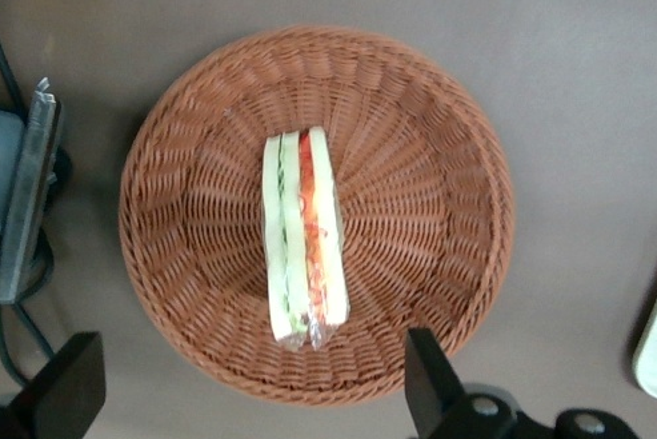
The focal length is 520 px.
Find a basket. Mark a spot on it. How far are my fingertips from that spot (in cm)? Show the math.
Where the fingertips would meet: pixel (283, 332), depth ≈ 16.3 cm
Basket: pixel (423, 187), depth ≈ 41.8 cm
Ahead = object depth - fingertip depth = 41.8 - 16.3 = 25.5 cm
Right of the fingertips ≈ 9.4 cm
Down from the fingertips ≈ -3.6 cm
Straight-line distance = √(ahead² + right² + down²) = √(25.5² + 9.4² + (-3.6)²) = 27.4 cm
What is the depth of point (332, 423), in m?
0.474
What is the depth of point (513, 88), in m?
0.415
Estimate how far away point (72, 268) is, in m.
0.449
